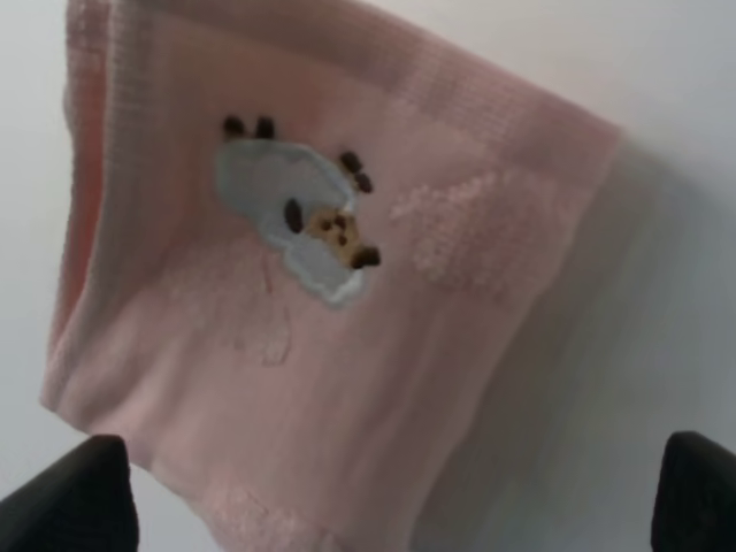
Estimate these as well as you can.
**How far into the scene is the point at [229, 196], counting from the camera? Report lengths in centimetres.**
The depth is 14.0 centimetres.

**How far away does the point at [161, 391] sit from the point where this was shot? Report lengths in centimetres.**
About 15.7 centimetres from the camera.

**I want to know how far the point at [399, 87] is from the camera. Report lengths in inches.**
About 4.9 inches.

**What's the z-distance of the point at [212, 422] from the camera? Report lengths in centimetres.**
The point at [212, 422] sits about 15.4 centimetres away.

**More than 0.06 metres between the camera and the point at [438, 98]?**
yes

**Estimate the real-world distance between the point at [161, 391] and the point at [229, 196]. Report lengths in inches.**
About 1.9 inches, straight-line.

